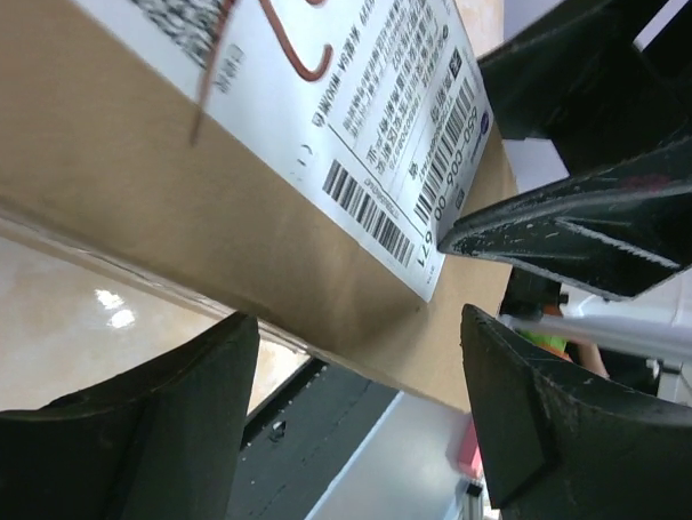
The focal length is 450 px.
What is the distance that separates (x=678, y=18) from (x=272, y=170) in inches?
6.90

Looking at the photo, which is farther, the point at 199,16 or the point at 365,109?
the point at 365,109

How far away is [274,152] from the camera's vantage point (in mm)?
77

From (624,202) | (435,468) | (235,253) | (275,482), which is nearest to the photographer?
(235,253)

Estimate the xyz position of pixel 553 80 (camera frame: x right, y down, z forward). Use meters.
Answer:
(0.079, -0.069, 0.168)

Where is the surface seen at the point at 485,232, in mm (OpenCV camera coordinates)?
(42, -8, 133)

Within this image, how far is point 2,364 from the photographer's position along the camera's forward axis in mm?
190

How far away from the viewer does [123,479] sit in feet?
0.221

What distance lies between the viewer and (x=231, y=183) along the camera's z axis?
0.071m

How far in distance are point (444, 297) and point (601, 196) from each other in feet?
0.193

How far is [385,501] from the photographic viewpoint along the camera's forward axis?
0.532m

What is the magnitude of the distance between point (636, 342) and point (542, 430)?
2.391 ft

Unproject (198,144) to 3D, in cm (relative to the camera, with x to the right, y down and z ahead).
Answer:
(-2.1, -1.7, 6.5)

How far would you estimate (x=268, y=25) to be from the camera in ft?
0.232

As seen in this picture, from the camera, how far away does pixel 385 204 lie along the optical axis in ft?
0.355

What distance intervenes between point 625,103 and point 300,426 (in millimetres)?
320

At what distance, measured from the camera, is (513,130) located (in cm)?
18.8

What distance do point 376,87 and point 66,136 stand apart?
63 millimetres

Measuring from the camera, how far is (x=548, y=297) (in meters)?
0.503

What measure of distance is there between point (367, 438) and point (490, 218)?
38.9 centimetres

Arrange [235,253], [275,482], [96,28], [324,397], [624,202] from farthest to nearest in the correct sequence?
[324,397], [275,482], [624,202], [235,253], [96,28]

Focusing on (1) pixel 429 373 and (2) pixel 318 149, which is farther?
(1) pixel 429 373

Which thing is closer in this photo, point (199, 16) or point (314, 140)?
point (199, 16)
